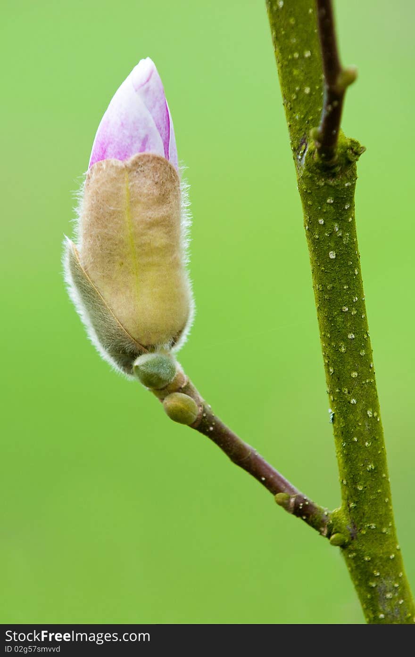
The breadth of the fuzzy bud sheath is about 15 millimetres.
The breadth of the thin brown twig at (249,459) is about 3 millimetres.
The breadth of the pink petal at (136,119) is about 10 millimetres.
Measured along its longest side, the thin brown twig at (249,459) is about 32 millimetres.
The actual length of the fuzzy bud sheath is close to 44 millimetres.
